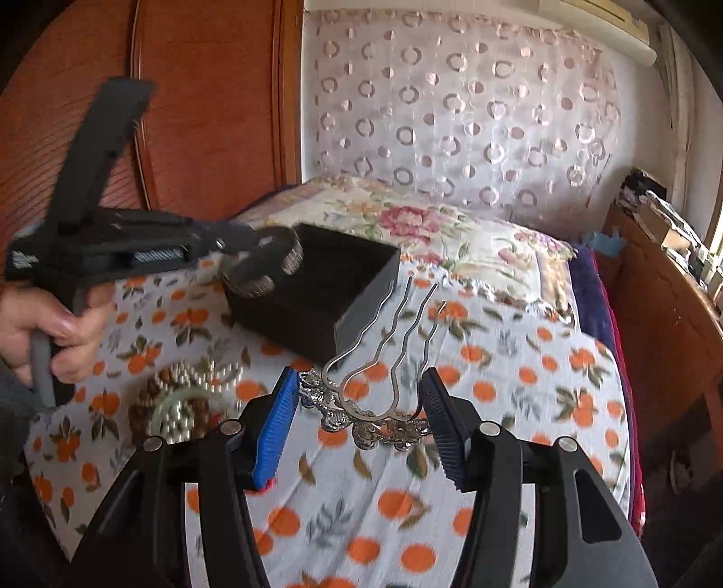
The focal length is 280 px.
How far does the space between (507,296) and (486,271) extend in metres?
0.138

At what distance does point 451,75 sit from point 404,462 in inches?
82.29

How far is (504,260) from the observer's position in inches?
35.35

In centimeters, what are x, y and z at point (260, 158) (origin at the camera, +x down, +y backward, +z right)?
(-68.4, -111.0, -46.5)

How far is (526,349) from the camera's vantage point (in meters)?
0.246

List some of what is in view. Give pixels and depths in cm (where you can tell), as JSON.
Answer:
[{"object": "silver hair comb", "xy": [375, 362], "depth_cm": 23.6}, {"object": "bracelet", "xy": [293, 260]}, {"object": "box", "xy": [326, 290], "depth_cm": 28.1}, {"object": "jade bangle", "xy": [181, 398]}]

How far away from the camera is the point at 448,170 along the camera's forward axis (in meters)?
1.771

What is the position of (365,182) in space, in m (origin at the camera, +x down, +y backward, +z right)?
(-0.647, -1.370, 0.029)

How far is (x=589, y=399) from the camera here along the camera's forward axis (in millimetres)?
195

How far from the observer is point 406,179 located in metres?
1.947

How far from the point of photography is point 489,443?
0.068m

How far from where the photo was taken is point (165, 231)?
0.370ft

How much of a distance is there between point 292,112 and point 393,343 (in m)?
2.246

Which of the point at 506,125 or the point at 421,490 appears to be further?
the point at 506,125

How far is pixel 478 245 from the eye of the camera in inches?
38.18

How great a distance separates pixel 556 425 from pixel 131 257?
313 millimetres

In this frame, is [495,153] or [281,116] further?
[495,153]

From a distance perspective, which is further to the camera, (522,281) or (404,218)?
(404,218)
